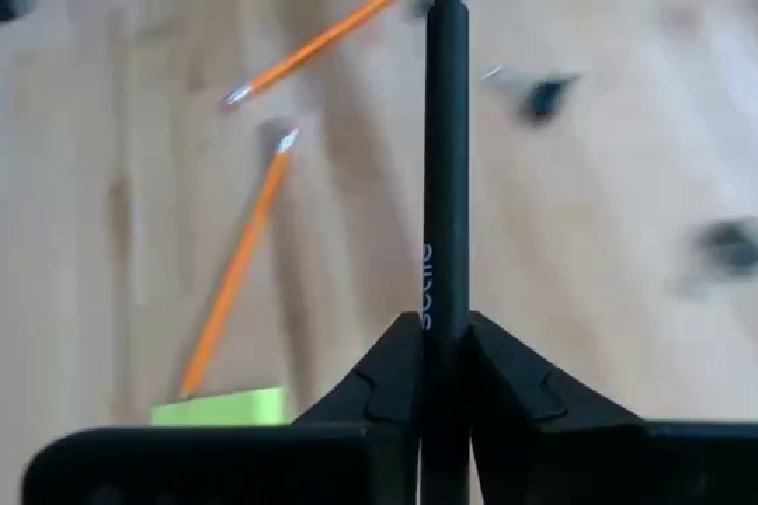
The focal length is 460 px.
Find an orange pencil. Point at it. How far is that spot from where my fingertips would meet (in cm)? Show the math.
Where the fingertips would meet: at (443, 331), depth ≈ 10.9 cm
Orange pencil: at (232, 278), depth ≈ 27.9 cm
Forward = object depth - fingertip depth = 27.9 - 10.9 = 17.0 cm
Right of the fingertips ≈ -11.3 cm
Down from the fingertips ≈ -0.3 cm
Distance = sqrt(forward^2 + right^2 + down^2) = sqrt(17.0^2 + (-11.3)^2 + (-0.3)^2) = 20.4 cm
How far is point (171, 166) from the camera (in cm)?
31.0
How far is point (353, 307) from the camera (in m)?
0.274
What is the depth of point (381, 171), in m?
0.307
